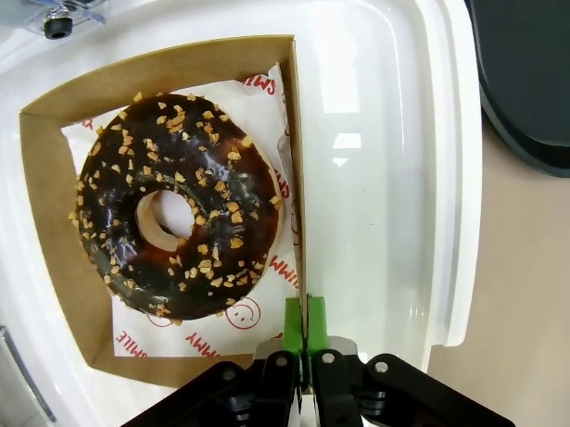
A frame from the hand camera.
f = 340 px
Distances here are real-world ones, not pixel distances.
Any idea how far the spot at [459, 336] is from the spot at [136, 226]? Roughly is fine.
15 centimeters

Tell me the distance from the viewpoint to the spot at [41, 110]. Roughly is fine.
13 centimeters

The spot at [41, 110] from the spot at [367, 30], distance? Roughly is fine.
16 centimeters

